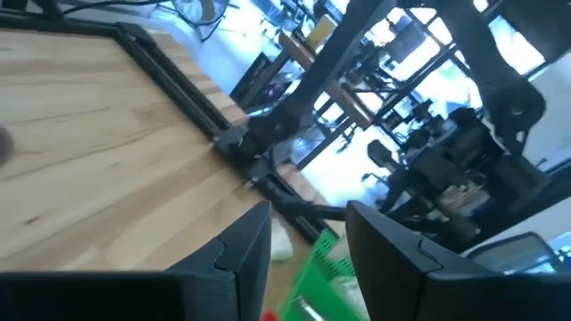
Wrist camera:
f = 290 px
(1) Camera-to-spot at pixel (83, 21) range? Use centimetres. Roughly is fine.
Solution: 53 centimeters.
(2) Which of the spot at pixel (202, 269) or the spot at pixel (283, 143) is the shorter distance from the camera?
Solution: The spot at pixel (202, 269).
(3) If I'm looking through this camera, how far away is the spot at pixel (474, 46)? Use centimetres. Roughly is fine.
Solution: 38 centimeters.
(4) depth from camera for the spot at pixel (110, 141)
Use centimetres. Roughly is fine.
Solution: 42 centimeters.
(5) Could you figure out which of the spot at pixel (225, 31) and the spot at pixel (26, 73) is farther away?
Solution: The spot at pixel (225, 31).
